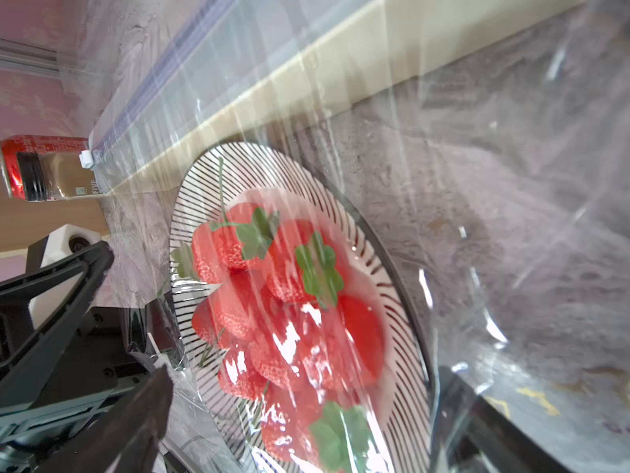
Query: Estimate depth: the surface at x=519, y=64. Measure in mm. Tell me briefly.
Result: Maybe 91 millimeters.
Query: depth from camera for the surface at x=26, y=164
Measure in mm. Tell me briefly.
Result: The camera is 222 millimeters from the surface at x=26, y=164.
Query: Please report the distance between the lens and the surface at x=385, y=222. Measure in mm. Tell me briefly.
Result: Its depth is about 130 millimeters.
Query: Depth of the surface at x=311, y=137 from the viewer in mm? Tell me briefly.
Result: That's 148 millimeters.
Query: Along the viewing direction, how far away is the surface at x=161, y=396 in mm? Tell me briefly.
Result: 88 millimeters.
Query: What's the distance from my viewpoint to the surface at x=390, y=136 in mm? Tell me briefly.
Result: Close to 121 millimeters.
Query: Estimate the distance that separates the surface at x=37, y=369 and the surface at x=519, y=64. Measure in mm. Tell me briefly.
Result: I'd say 237 millimeters.
